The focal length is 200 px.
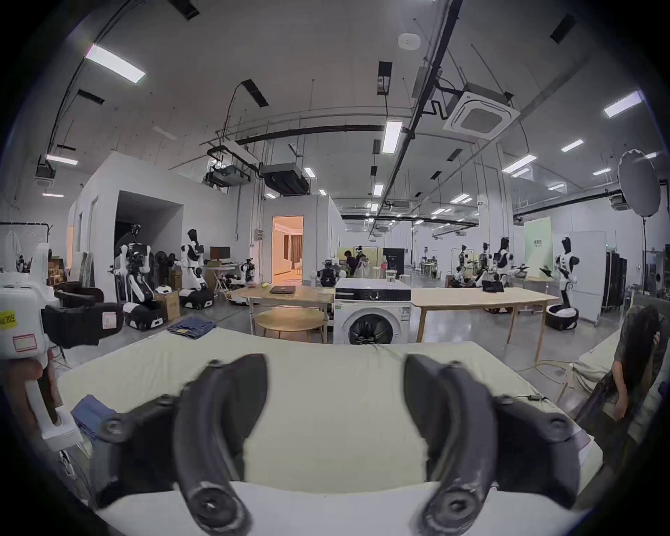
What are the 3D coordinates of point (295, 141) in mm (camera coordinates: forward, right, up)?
(6092, -1410, 4548)

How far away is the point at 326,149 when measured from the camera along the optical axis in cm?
675.8

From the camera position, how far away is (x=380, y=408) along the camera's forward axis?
1.800 ft

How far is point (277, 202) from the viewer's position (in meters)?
6.428

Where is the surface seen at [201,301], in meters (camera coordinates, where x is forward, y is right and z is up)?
(3.169, -2.513, -0.628)

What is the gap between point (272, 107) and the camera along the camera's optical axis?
13.428 feet

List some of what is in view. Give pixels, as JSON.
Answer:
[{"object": "person", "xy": [637, 347]}, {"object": "blue folded garment", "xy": [92, 416]}]

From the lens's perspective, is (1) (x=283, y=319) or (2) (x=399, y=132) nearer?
(1) (x=283, y=319)

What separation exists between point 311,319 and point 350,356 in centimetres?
103.5

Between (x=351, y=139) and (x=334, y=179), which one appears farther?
(x=334, y=179)

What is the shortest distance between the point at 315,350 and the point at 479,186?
7.293 m

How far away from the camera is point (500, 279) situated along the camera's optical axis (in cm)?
317.6

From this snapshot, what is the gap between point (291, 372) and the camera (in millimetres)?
775

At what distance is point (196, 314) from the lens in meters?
2.884

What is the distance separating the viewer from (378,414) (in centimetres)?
52.2

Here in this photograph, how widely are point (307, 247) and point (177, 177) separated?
4473mm

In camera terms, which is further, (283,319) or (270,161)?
(270,161)

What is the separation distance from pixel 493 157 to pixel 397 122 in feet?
15.899
